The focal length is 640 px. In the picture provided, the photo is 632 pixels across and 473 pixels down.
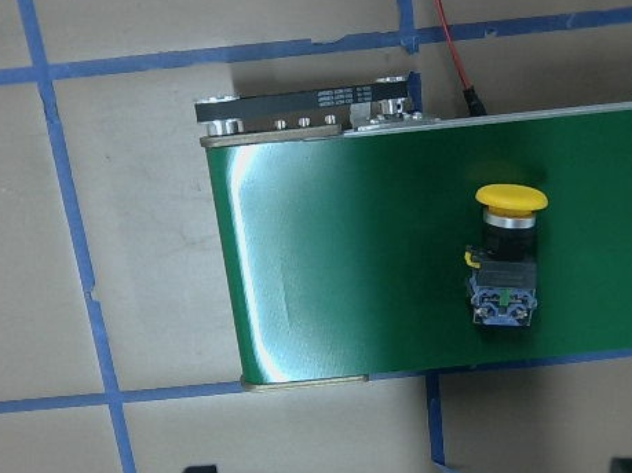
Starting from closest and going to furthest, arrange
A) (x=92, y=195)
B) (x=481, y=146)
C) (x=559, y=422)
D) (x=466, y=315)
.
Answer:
(x=481, y=146), (x=466, y=315), (x=92, y=195), (x=559, y=422)

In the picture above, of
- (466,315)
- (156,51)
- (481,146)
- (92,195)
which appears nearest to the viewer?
(481,146)

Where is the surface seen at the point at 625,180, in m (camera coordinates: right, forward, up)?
(0.178, 0.357, 0.032)

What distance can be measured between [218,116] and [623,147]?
22.9cm

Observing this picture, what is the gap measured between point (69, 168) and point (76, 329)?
0.12 metres

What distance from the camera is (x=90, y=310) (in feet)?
1.55

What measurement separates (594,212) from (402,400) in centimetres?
20.6

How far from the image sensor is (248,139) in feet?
1.19

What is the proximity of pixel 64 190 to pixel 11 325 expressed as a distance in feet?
0.37

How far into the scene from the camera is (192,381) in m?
0.48

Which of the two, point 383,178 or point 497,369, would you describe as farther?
point 497,369

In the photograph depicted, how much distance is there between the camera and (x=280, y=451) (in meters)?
0.50

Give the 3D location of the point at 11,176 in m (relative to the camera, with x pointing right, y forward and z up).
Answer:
(-0.206, 0.449, 0.041)

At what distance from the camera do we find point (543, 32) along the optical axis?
406 mm

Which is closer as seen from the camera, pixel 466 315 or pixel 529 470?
pixel 466 315

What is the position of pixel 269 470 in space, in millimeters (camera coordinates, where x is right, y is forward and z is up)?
(-37, 503, -185)

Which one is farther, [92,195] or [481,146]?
[92,195]

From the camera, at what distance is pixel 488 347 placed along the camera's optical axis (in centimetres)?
38.6

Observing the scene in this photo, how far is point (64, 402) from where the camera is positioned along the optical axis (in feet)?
1.62

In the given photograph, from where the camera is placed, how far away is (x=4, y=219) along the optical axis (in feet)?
1.50

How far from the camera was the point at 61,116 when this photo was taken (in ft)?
1.43

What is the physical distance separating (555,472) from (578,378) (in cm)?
8.3

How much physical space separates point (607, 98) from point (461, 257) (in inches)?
6.14
